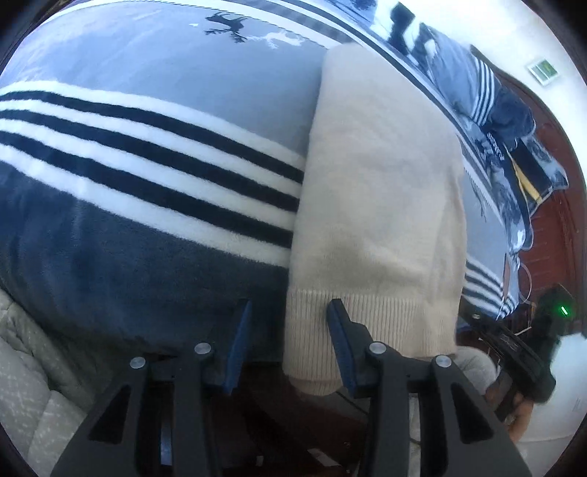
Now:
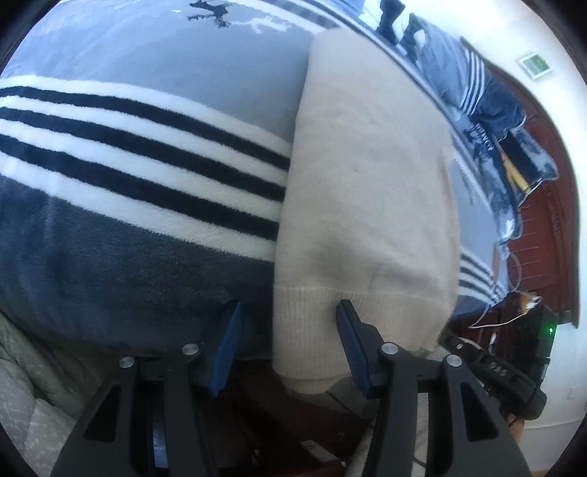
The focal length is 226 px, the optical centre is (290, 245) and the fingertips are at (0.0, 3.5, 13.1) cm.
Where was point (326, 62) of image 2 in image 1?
[338, 79]
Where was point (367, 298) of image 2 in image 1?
[371, 302]
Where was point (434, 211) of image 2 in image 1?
[441, 221]
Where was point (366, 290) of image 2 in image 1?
[371, 295]
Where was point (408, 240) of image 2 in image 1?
[414, 249]
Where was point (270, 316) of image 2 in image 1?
[283, 318]
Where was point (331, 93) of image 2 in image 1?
[343, 109]
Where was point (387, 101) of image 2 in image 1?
[397, 116]
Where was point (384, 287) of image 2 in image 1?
[387, 293]
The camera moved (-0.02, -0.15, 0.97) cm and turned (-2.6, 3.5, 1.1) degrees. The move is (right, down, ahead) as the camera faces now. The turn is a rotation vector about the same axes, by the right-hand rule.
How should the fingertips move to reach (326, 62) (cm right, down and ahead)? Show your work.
Match in image 1: (338, 79)
Lens distortion: too large to triangulate
Depth by eye ≈ 15.0 cm
Right of the camera ≈ 3.2 cm
Down from the camera ≈ -16.3 cm
From the fingertips = (right, down, depth) − fingertips = (3.2, -16.3, 15.0) − (0.0, 3.5, 13.1) = (3.2, -19.8, 1.9) cm
Between the fingers? no
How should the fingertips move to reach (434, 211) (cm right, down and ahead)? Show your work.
Match in image 1: (441, 221)
Lens distortion: too large to triangulate
Depth by eye ≈ 18.8 cm
Right of the camera ≈ 14.3 cm
Down from the camera ≈ -3.4 cm
From the fingertips = (right, down, depth) − fingertips = (14.3, -3.4, 18.8) − (0.0, 3.5, 13.1) = (14.3, -6.9, 5.7) cm
Between the fingers? no
